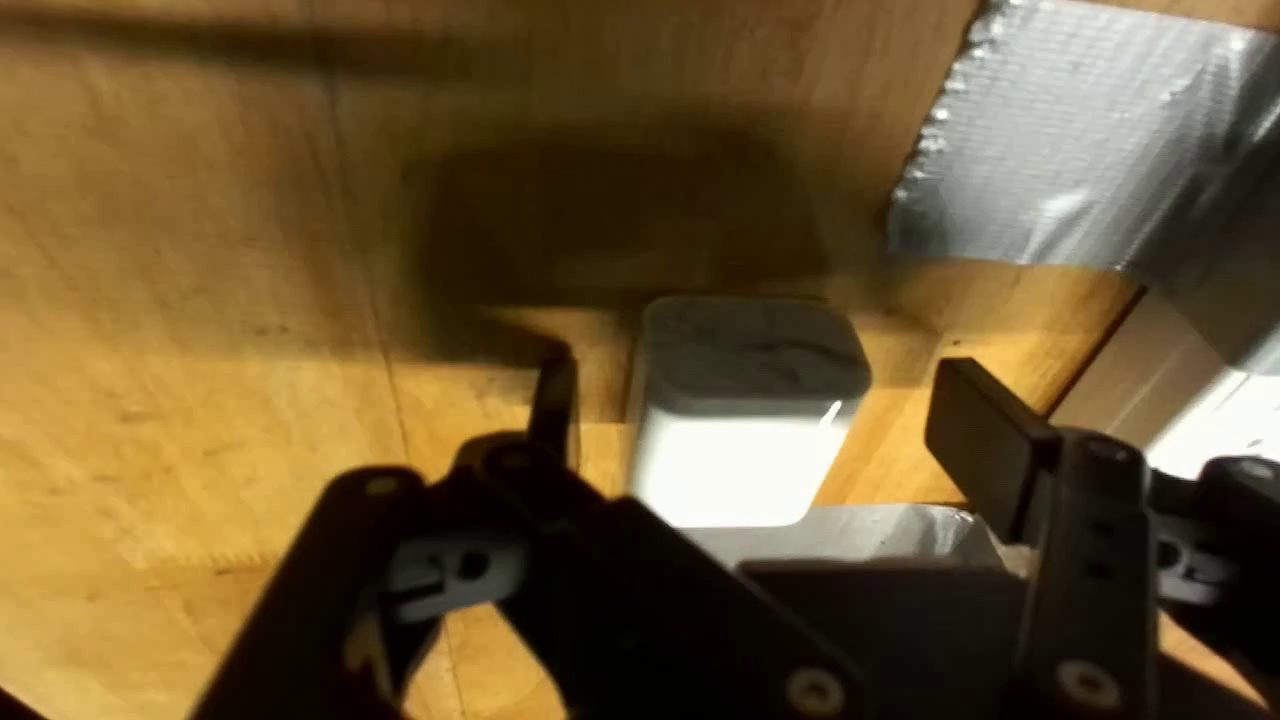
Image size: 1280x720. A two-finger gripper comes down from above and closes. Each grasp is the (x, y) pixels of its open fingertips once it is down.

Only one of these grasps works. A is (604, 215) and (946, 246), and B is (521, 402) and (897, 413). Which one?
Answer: B

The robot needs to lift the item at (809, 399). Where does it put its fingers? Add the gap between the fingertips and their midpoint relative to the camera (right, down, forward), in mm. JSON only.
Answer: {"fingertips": [[586, 414], [899, 354]], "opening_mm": 69, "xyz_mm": [21, 5, 159]}

